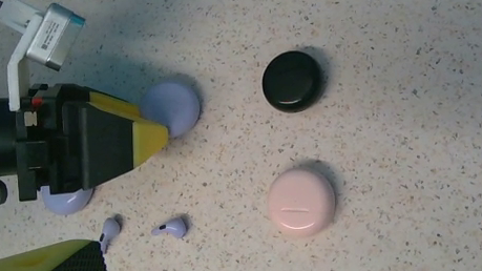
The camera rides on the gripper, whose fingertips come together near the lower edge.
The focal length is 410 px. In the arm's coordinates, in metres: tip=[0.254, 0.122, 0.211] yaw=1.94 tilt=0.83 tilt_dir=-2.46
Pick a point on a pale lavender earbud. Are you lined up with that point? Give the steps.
Pale lavender earbud: at (175, 226)
Where the gripper would land if lowered straight down: (400, 249)
Offset right in the picture ~ -0.171 m
Offset up in the picture ~ 0.018 m
Picture right, in the arm's axes = (cos(yaw), sin(yaw)) = (cos(1.94), sin(1.94)) = (-0.361, 0.933)
Picture up, in the arm's axes = (-sin(yaw), cos(yaw)) = (-0.933, -0.361)
Move = offset right * picture right + offset up * picture up = -0.171 * (-0.361, 0.933) + 0.018 * (-0.933, -0.361) = (0.045, -0.166) m
Goal = tip + move = (0.254, 0.122) + (0.045, -0.166) = (0.299, -0.044) m
Length of the move = sqrt(0.045**2 + (-0.166)**2) = 0.172 m
Lined up (within 0.02 m)? 0.172 >= 0.02, so no
